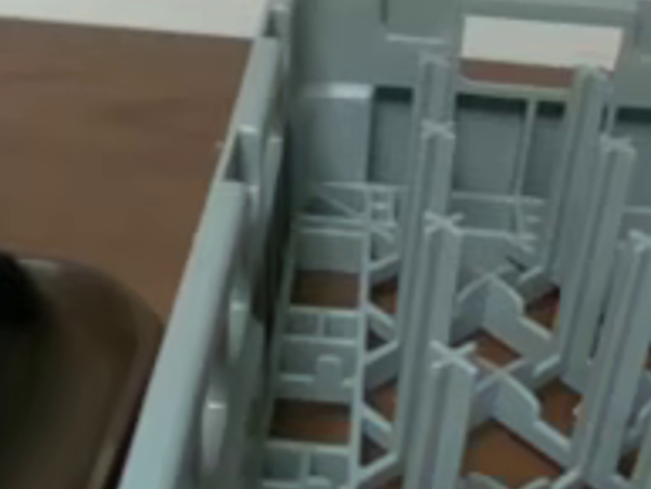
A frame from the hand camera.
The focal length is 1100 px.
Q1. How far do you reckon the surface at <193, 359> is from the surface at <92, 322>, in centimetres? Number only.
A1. 17.3

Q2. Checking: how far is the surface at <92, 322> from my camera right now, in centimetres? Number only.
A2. 37.6

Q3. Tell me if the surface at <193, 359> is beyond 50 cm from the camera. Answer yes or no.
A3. No.

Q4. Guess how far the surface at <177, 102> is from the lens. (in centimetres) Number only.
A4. 53.7

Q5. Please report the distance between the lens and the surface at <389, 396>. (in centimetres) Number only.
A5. 35.0

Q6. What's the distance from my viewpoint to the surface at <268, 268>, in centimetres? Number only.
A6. 33.9

